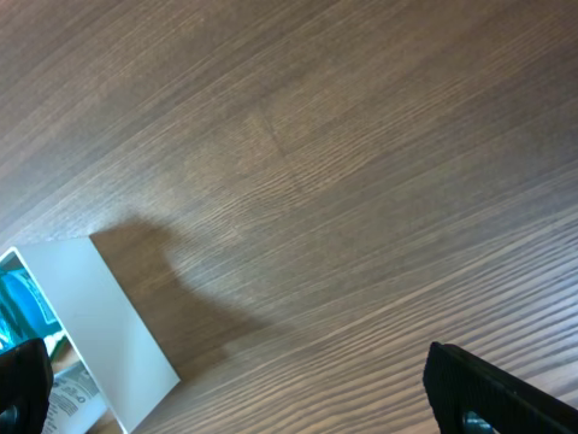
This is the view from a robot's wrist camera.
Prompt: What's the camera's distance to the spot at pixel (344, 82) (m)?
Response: ~0.363 metres

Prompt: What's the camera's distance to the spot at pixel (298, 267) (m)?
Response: ~0.377 metres

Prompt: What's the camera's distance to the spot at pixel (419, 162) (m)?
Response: ~0.357 metres

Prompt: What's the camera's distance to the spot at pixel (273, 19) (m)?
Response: ~0.369 metres

